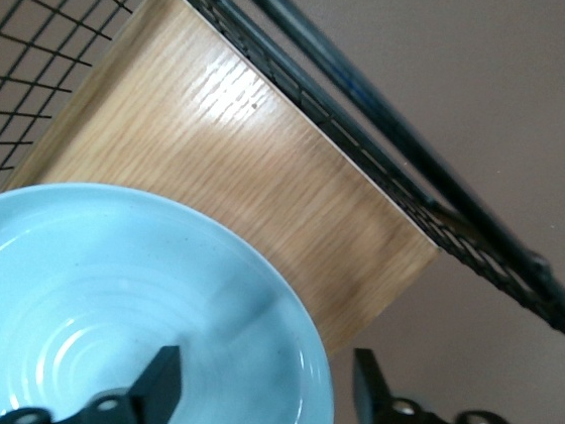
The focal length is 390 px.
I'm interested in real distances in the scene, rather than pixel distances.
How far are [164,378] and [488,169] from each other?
0.292 meters

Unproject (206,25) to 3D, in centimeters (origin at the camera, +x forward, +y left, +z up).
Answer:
(14.6, 2.8, 6.8)

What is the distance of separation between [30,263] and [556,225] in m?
0.372

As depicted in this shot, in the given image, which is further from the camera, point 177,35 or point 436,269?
point 436,269

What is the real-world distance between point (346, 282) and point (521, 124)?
0.787ft

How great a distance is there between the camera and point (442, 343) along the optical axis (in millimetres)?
344

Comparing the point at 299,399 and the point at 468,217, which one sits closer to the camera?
the point at 468,217

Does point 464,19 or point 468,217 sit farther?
point 464,19

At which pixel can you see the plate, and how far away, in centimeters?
(91, 283), 15.7 centimeters

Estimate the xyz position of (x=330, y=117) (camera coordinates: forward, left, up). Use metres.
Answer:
(0.155, -0.019, 0.037)

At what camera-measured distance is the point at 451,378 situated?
350 mm

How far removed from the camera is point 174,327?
161 mm

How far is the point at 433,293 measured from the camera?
336mm

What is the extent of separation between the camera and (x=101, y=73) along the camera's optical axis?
0.148 metres

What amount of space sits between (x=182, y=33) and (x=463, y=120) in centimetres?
24.4

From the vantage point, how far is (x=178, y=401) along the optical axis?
0.501 feet

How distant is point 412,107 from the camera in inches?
12.15

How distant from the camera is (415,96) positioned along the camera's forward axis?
0.307 metres
